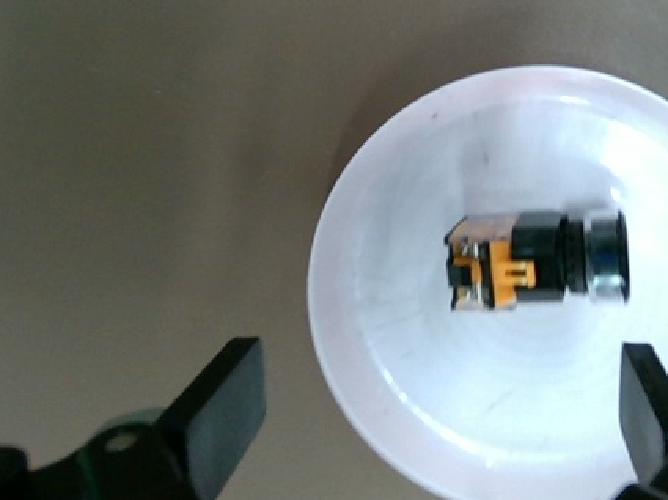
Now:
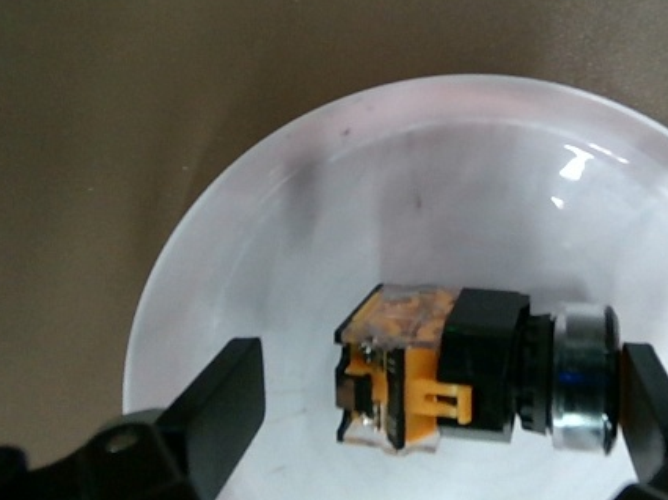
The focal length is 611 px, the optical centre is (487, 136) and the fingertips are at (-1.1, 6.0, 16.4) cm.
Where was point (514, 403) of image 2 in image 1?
[562, 272]
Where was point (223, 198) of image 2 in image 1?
[359, 168]
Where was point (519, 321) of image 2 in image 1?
[560, 224]
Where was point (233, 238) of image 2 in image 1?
[366, 194]
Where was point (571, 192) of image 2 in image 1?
[588, 139]
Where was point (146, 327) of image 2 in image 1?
[318, 259]
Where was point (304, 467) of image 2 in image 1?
[424, 352]
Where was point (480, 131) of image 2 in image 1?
[523, 105]
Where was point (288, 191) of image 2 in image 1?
[398, 160]
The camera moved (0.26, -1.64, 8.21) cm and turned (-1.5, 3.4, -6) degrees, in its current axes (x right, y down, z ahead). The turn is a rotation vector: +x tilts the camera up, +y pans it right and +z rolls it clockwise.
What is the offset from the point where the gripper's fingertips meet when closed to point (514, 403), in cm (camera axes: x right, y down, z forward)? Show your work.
In image 1: (562, 272)
Lens distortion: small
Corrected for the turn = (562, 272) rotated by (1.5, -3.4, 6) degrees = (512, 260)
Disparity in y = 260 - 403 = -143 px
Pixels from centre = 260 - 136 = 124 px
Depth = (focal length · move down - pixels from centre · move ahead) / disparity = (611 · (-1.64) - 124 · 8.21) / (-143) = (-1002.04 - 1018.04) / (-143) = -2020.08 / (-143) = 14.1 cm
Right of the camera = (x - centre x) · depth / focal length = (514 - 487) · 14.1 / 611 = 0.6 cm
Down from the camera = (y - centre y) · depth / focal length = (403 - 136) · 14.1 / 611 = 6.2 cm
From the fingertips = (right, down, depth) - fingertips = (0.6, 6.2, 14.1) - (-1.1, 6.0, 16.4) = (1.7, 0.2, -2.3) cm
Between the fingers? yes
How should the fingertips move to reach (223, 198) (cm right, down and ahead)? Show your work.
In image 1: (359, 168)
Lens distortion: small
Corrected for the turn = (359, 168) rotated by (1.5, -3.4, 6) degrees = (319, 137)
Disparity in x = 319 - 223 = 96 px
Pixels from centre = 319 - 487 = -168 px
Depth = (focal length · move right - pixels from centre · move ahead) / disparity = (611 · 0.26 - (-168) · 8.21) / 96 = (158.86 - (-1379.28)) / 96 = 1538.14 / 96 = 16.0 cm
Right of the camera = (x - centre x) · depth / focal length = (223 - 487) · 16.0 / 611 = -6.9 cm
Down from the camera = (y - centre y) · depth / focal length = (198 - 136) · 16.0 / 611 = 1.6 cm
From the fingertips = (right, down, depth) - fingertips = (-6.9, 1.6, 16.0) - (-1.1, 6.0, 16.4) = (-5.8, -4.4, -0.4) cm
Between the fingers? no
